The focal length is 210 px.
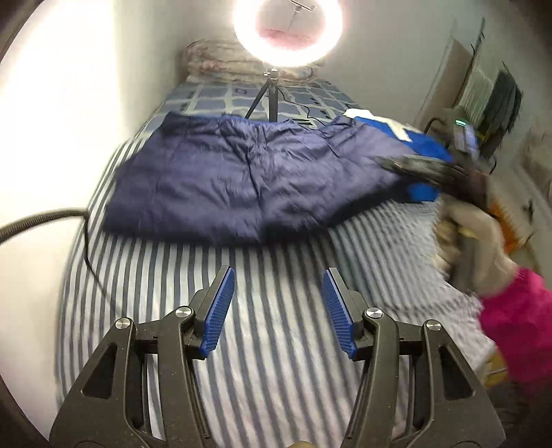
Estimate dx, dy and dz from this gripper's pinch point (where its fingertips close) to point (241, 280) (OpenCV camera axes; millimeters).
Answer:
(-47, 52, 153)

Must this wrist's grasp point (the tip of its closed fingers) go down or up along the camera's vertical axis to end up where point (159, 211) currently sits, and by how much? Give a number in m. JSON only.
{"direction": "up", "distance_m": 0.045}

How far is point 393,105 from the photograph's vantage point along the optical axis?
1.514 m

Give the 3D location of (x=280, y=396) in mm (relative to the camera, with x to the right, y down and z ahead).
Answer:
(6, 216, 189)

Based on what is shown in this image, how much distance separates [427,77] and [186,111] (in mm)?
2052

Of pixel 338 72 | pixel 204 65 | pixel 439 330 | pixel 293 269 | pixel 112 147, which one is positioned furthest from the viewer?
pixel 338 72

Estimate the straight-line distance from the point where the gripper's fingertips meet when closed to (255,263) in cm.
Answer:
17.8

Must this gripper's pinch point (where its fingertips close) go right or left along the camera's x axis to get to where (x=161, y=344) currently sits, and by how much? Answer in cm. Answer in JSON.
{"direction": "left", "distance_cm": 3.9}

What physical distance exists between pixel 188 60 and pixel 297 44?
0.671m

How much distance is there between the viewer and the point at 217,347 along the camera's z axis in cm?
21.9

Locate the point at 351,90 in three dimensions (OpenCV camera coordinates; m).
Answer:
(0.600, -1.002, 1.384)

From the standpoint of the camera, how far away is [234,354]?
0.217 m

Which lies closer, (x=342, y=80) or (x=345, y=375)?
(x=345, y=375)

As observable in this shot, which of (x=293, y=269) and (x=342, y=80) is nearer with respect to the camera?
(x=293, y=269)

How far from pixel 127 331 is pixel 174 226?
26.0 centimetres

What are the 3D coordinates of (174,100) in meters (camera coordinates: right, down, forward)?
(-0.418, -0.489, 0.715)

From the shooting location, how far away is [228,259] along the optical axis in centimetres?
30.0

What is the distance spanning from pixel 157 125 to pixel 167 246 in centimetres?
47.9

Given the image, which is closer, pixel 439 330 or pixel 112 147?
pixel 439 330

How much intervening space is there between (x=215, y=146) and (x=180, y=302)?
1.121ft

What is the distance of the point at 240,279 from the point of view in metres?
0.284

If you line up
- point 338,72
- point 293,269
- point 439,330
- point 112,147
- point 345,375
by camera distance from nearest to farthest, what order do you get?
point 439,330 < point 345,375 < point 293,269 < point 112,147 < point 338,72

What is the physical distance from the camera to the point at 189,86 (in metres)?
0.842

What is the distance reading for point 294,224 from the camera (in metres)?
0.324

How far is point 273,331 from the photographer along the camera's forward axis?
0.800ft

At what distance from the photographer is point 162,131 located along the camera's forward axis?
441 mm

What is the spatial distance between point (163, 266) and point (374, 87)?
6.096 feet
